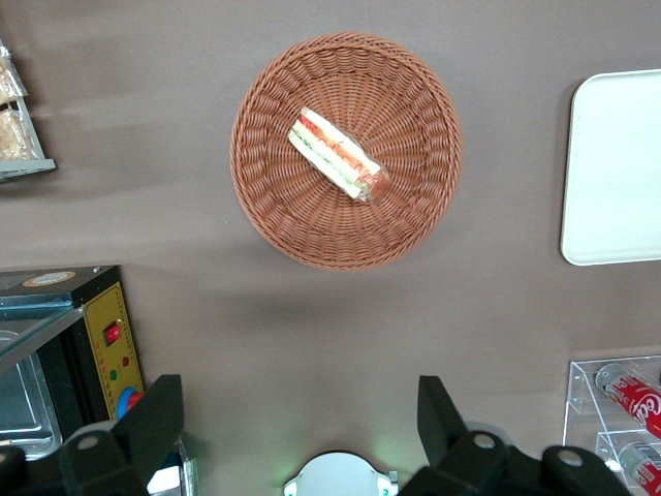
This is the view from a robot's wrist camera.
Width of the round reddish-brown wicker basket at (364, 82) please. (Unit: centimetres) 28.8 cm
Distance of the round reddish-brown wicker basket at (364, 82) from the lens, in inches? I'd say 20.4 in.
